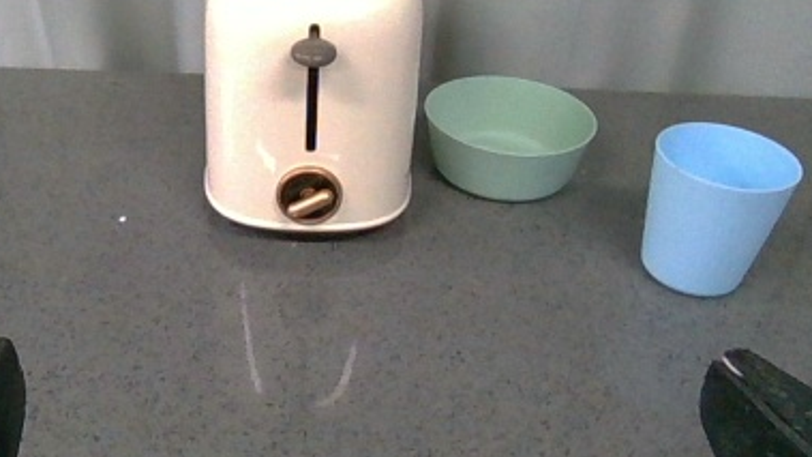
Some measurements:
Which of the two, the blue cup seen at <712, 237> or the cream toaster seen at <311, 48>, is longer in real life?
cream toaster

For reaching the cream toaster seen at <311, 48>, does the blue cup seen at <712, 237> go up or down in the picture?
up

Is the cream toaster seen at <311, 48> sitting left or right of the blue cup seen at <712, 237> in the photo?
left

